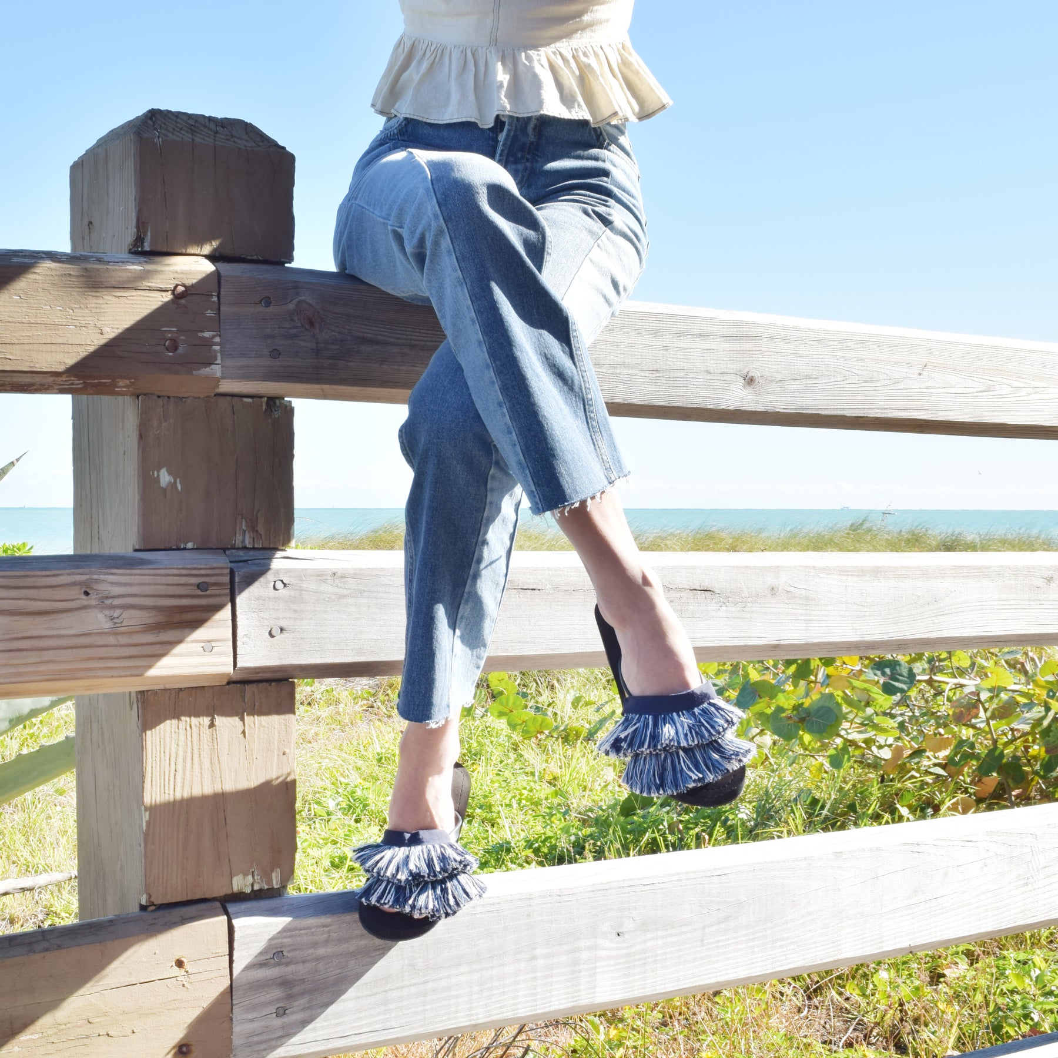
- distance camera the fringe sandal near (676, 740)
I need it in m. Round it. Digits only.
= 1.2
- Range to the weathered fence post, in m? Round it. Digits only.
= 1.4
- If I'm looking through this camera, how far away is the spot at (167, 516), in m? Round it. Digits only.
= 1.4
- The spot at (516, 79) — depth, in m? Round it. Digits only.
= 1.4
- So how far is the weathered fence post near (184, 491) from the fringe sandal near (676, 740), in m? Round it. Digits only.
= 0.5
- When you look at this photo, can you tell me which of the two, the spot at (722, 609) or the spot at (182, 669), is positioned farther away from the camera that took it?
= spot at (722, 609)
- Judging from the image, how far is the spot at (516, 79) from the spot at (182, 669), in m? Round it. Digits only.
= 0.7
